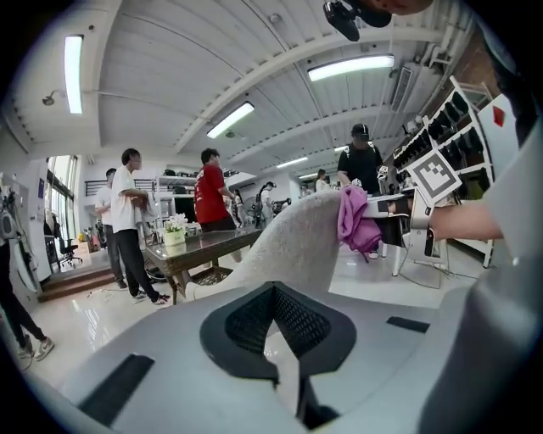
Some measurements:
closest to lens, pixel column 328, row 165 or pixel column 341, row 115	pixel column 341, row 115
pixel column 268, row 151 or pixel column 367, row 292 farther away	pixel column 268, row 151
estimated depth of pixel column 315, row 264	0.7 feet
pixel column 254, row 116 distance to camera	7.8 feet
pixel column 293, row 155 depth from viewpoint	15.7 feet
